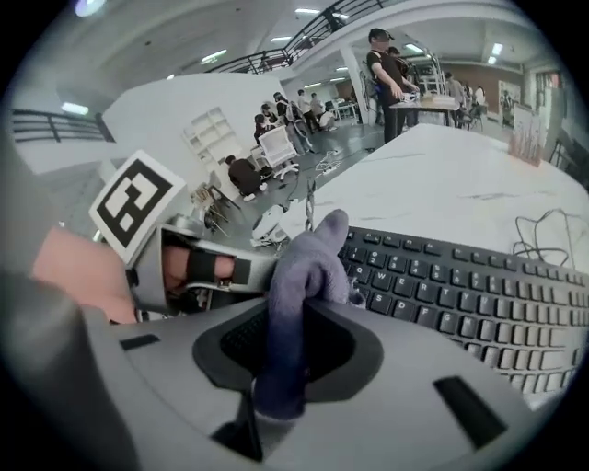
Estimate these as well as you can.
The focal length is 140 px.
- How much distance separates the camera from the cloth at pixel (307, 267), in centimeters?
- 9.8 centimeters
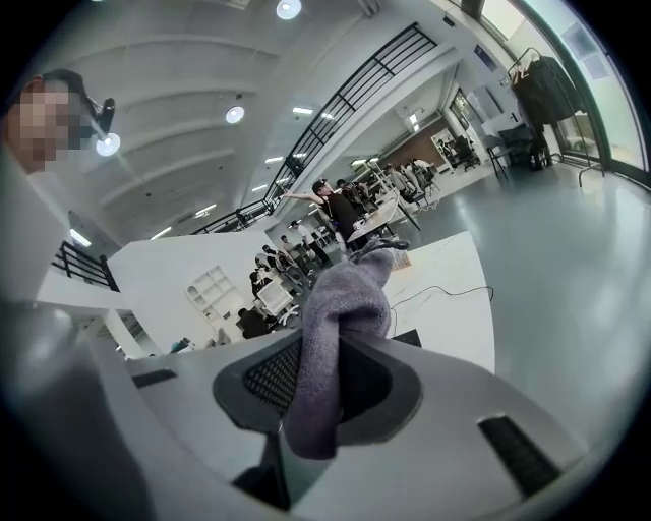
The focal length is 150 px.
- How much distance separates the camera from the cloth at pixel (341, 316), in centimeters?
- 9.4 centimeters
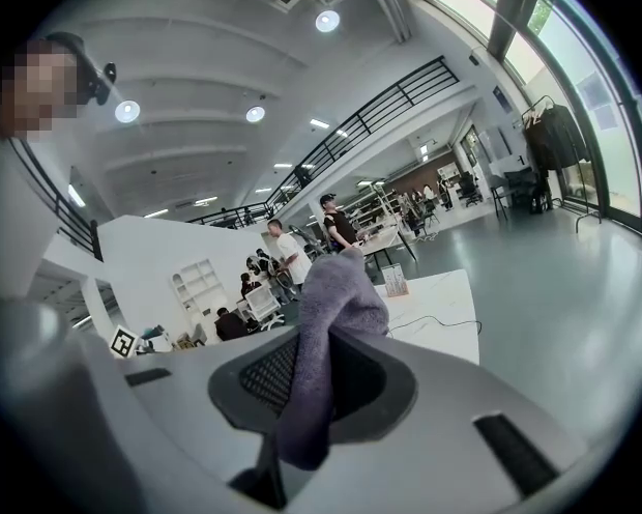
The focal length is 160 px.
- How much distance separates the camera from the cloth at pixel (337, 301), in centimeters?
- 9.9 centimeters
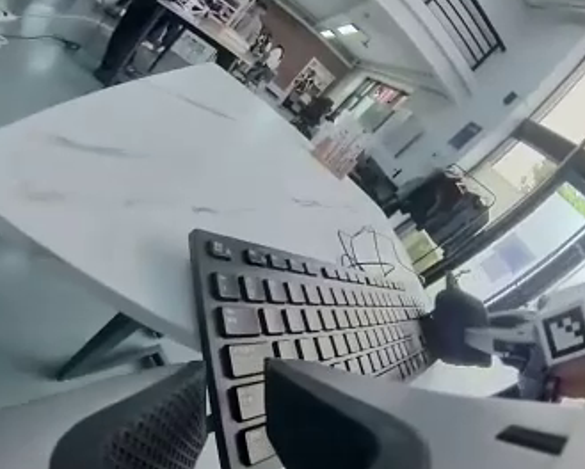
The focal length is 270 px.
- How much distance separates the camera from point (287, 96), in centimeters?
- 517.9 centimeters
